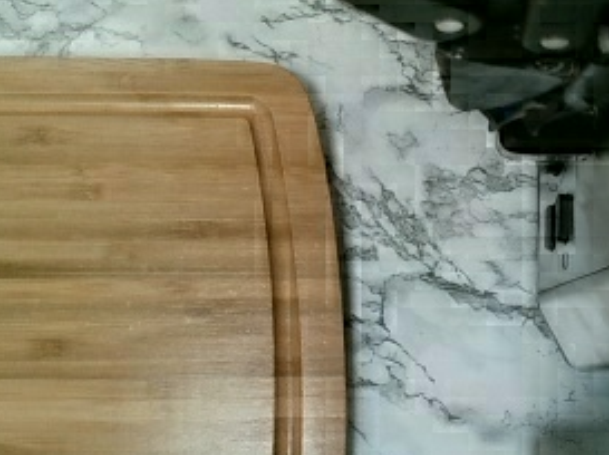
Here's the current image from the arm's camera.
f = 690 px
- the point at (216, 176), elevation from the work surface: 1.8 cm
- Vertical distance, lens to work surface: 27.7 cm
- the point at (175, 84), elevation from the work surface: 1.8 cm
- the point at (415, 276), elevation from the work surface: 0.0 cm
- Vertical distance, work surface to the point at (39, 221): 1.9 cm
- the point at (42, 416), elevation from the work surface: 2.0 cm
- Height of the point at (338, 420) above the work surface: 1.8 cm
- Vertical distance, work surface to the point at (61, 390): 2.0 cm
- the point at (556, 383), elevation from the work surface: 0.0 cm
